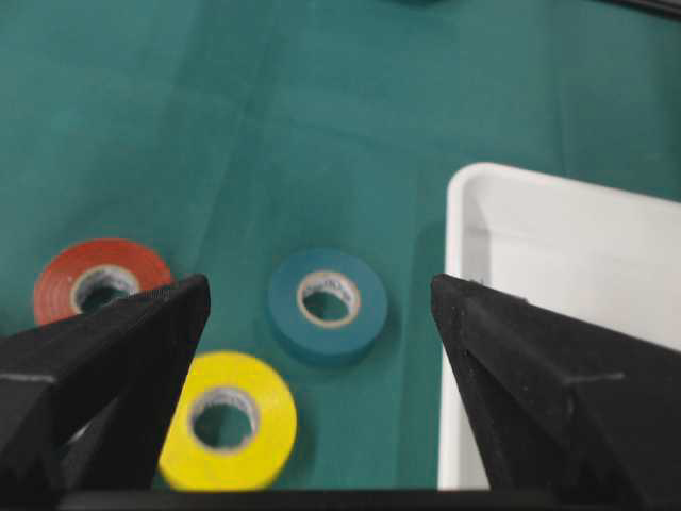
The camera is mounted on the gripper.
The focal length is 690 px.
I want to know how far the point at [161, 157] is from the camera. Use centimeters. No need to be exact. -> It's roughly 46 cm from the lens.
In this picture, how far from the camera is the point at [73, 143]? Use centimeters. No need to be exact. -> Depth: 45 cm.
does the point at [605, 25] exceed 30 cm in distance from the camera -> yes
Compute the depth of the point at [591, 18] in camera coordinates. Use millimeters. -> Depth: 638 mm.
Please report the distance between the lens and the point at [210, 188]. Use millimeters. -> The point at [210, 188] sits about 448 mm away.
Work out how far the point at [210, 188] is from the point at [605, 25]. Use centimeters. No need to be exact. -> My estimate is 42 cm.
